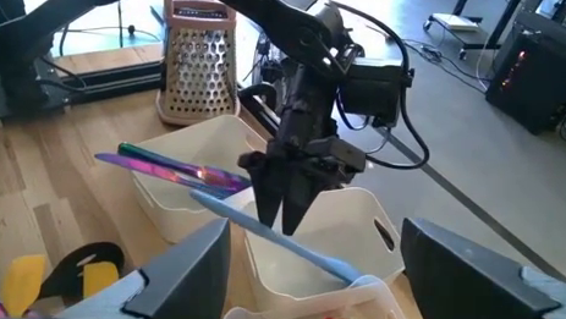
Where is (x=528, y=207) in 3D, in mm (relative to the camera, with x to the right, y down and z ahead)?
(1272, 247, 2029)

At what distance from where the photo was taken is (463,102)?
9.022 feet

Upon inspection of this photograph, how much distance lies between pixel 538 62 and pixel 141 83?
256.0 centimetres

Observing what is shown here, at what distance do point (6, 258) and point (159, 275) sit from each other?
543 millimetres

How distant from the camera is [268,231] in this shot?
457 millimetres

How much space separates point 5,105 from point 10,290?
376mm

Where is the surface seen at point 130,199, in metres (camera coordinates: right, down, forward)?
(-0.228, 0.060, 0.594)

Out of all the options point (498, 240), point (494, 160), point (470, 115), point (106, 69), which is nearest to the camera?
point (106, 69)

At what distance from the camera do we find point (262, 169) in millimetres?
463

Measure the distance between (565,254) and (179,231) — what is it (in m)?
1.97

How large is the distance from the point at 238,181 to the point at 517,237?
1.73m

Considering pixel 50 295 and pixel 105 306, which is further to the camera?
pixel 50 295

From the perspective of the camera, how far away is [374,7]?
12.399 feet

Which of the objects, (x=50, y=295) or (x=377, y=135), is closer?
(x=50, y=295)

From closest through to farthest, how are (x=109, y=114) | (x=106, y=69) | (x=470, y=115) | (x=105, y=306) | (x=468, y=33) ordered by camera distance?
(x=105, y=306) → (x=109, y=114) → (x=106, y=69) → (x=470, y=115) → (x=468, y=33)

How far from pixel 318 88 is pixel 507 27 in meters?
3.57

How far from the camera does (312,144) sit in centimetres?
39.3

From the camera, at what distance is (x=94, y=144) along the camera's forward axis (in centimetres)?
67.0

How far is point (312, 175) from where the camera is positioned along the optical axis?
0.41 m

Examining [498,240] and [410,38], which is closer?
[498,240]

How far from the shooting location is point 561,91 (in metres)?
2.38

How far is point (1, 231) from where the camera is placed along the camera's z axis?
0.52 meters

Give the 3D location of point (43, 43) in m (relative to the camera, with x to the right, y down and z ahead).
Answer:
(-0.368, -0.178, 0.608)
